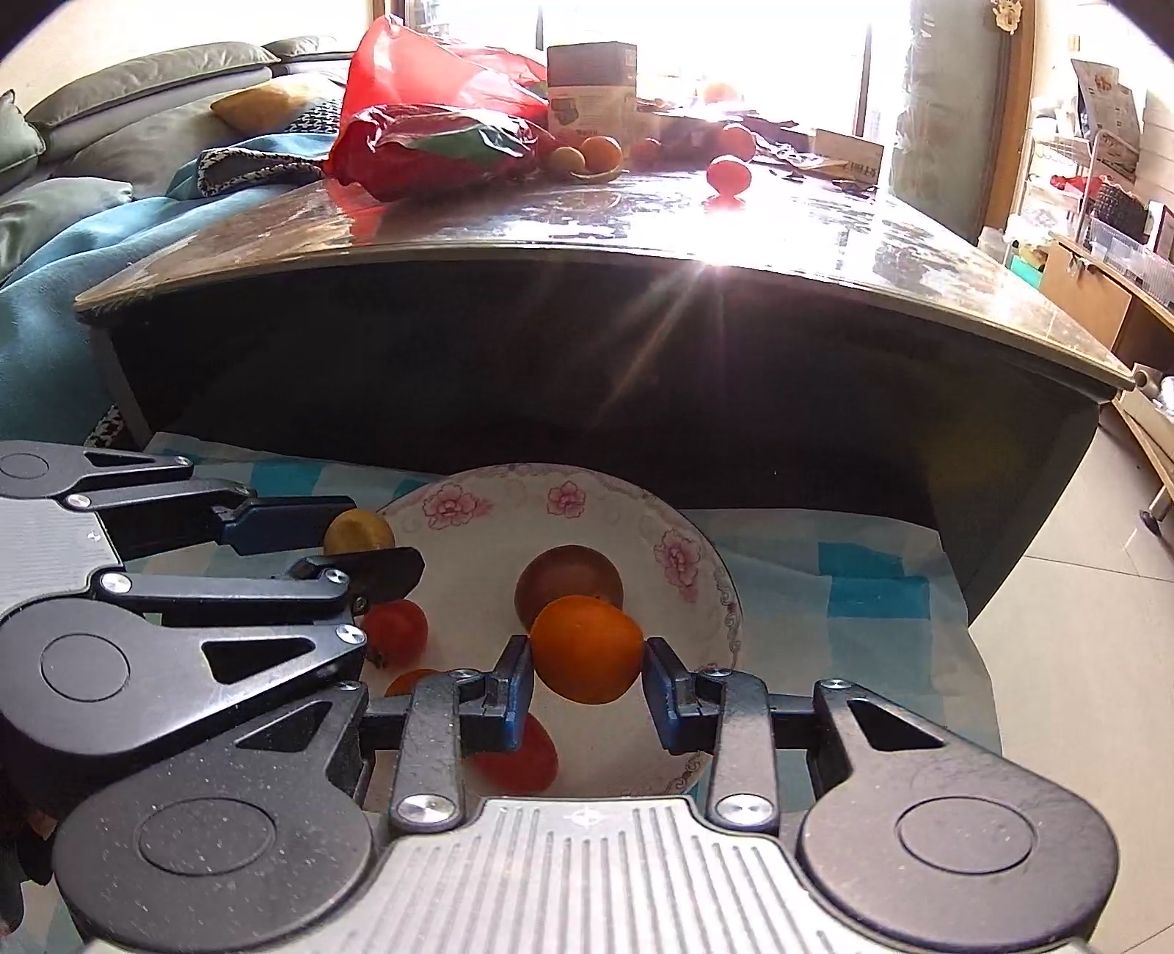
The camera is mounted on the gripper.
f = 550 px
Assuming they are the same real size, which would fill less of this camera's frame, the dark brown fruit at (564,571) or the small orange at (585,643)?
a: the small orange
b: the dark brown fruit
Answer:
b
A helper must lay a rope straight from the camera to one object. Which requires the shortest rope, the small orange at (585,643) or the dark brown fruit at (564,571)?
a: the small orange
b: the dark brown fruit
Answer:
a
